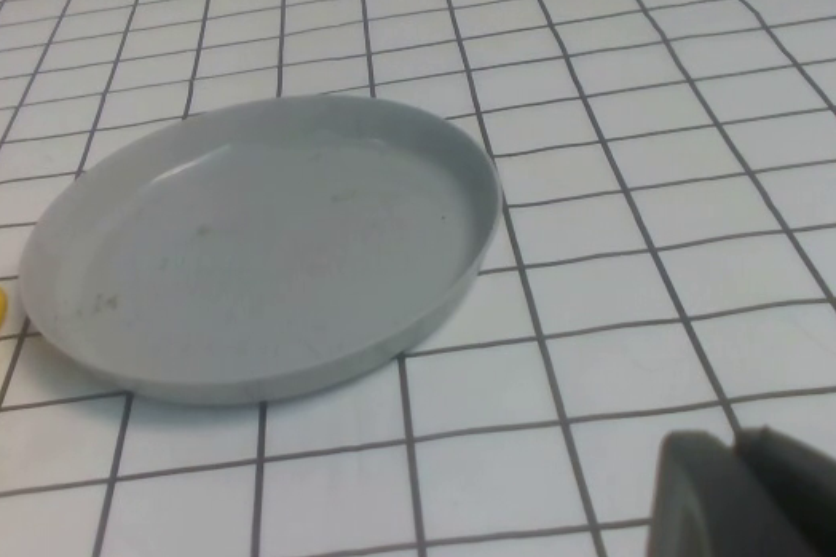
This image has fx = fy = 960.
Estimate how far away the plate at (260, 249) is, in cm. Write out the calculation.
Real size ≈ 18.7 cm
Opposite edges: (27, 310), (499, 192)
Size in pixels = √((499 − 27)² + (310 − 192)²) = 487 px
Distance = focal length × real size ÷ size in pixels = 960 × 18.7 ÷ 487 = 36.9 cm
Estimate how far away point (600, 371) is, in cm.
32.1
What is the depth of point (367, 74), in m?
0.511
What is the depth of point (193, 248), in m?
0.403
